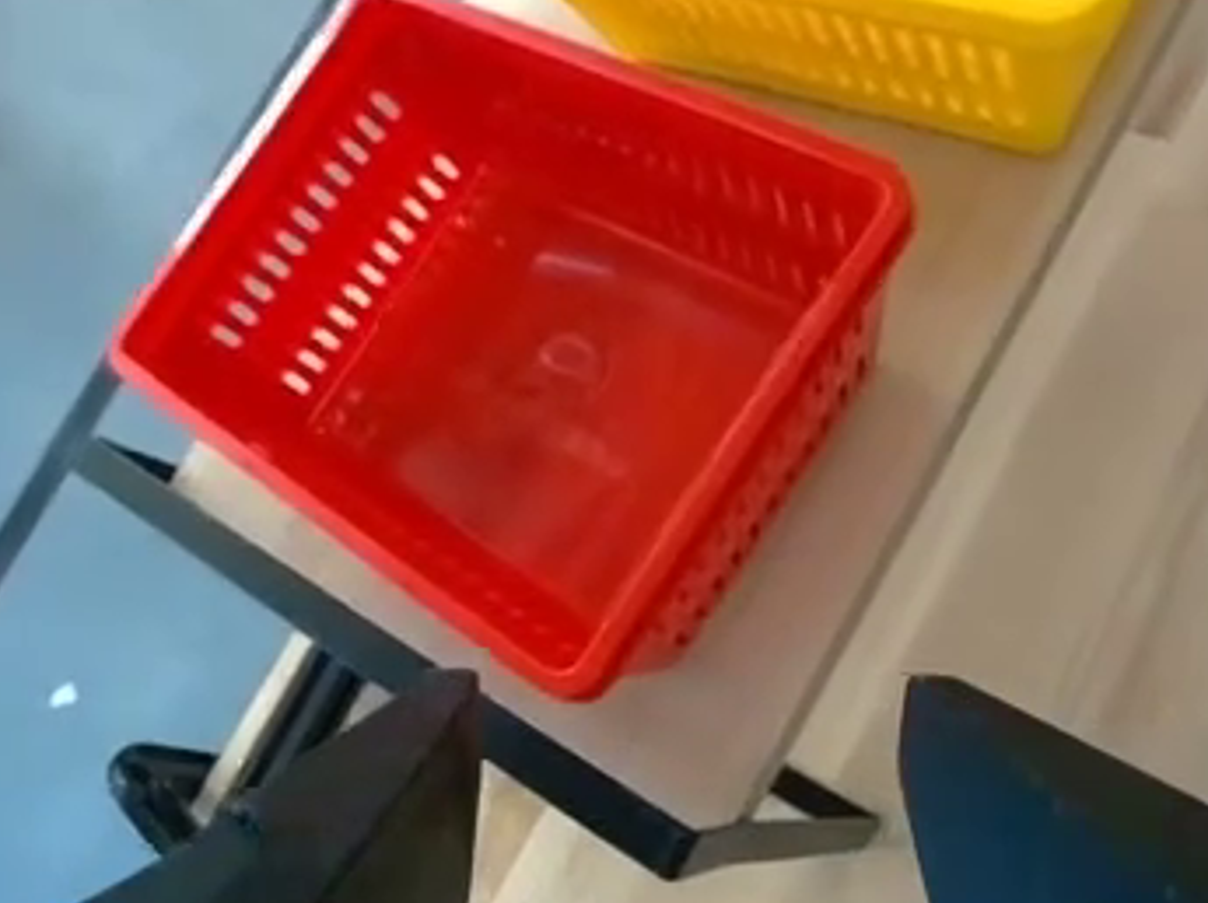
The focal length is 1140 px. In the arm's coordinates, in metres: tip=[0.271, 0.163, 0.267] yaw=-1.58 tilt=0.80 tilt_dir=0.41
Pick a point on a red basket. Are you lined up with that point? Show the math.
Red basket: pixel (537, 313)
Going straight down, the gripper lands at: (998, 896)
Error right in the picture ≈ -0.085 m
Error up in the picture ≈ 0.139 m
Picture right, in the arm's axes = (cos(yaw), sin(yaw)) = (cos(-1.58), sin(-1.58)) = (-0.009, -1.000)
Picture up, in the arm's axes = (-sin(yaw), cos(yaw)) = (1.000, -0.009)
Move = error right × picture right + error up × picture up = -0.085 × (-0.009, -1.000) + 0.139 × (1.000, -0.009) = (0.140, 0.084) m
Target = tip + move = (0.271, 0.163) + (0.140, 0.084) = (0.411, 0.247) m
Length of the move = √(0.140² + 0.084²) = 0.163 m
Lined up (within 0.02 m)? 0.163 ≥ 0.02, so no
